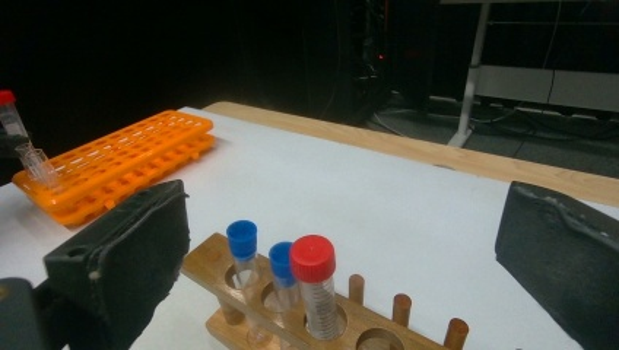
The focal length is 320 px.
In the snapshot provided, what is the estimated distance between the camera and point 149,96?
1.231 metres

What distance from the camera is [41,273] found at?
32.5 centimetres

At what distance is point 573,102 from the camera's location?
1.396 m

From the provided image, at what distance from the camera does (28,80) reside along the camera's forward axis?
88.7 cm

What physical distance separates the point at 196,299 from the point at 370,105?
6.172 feet

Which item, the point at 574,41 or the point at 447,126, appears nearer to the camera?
the point at 574,41

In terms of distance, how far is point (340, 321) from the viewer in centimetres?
16.7

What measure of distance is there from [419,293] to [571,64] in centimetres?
181.9

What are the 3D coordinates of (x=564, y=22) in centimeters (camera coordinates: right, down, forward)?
(117.1, -69.9, 144.7)

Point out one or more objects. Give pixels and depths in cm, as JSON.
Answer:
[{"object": "wooden peg rack", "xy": [292, 306], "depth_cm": 17.2}]

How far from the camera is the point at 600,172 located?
4.510 ft

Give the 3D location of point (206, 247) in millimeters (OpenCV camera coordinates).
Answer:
(-70, 50, 216)

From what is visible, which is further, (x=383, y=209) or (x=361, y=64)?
(x=361, y=64)

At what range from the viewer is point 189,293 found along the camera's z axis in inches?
11.32

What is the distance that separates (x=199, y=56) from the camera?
4.602 ft

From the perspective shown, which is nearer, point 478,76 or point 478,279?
point 478,279

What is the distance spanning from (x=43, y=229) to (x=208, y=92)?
4.042 feet
